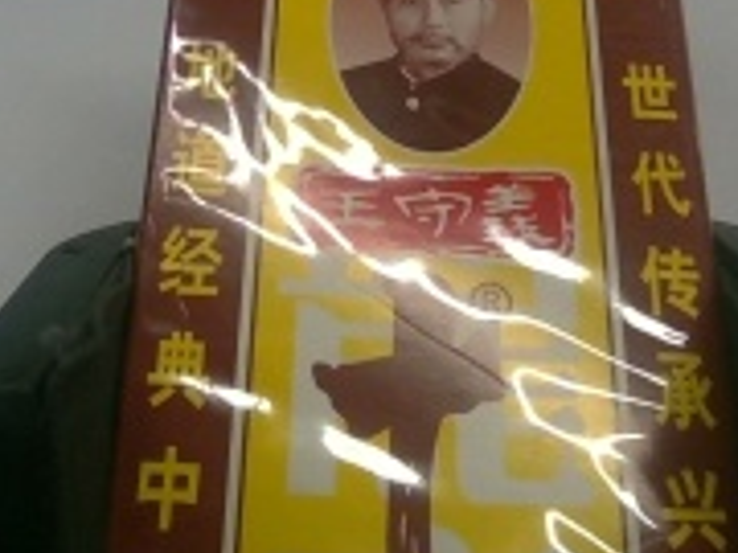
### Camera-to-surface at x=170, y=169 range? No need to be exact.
Approximately 84 mm.

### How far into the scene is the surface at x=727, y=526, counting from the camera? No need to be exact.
Approximately 75 mm.

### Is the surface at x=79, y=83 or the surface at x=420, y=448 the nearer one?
The surface at x=420, y=448 is in front.

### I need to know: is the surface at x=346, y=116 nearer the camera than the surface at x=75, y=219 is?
yep

